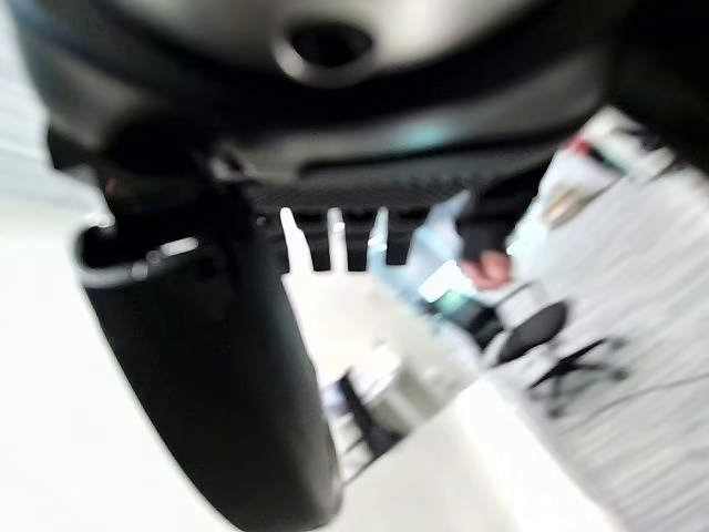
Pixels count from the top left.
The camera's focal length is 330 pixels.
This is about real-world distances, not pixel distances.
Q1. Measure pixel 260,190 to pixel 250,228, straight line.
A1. 0.8 cm.

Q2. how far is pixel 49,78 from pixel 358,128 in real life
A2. 4.2 cm.

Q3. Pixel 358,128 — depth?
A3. 4.9 cm.

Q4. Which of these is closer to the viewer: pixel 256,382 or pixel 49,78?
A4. Pixel 49,78.

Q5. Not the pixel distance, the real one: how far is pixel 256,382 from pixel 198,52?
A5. 5.8 cm.

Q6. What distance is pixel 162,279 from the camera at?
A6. 5.9 cm.

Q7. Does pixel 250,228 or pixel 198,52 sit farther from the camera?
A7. Pixel 250,228.

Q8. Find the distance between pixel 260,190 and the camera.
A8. 6.6 cm.

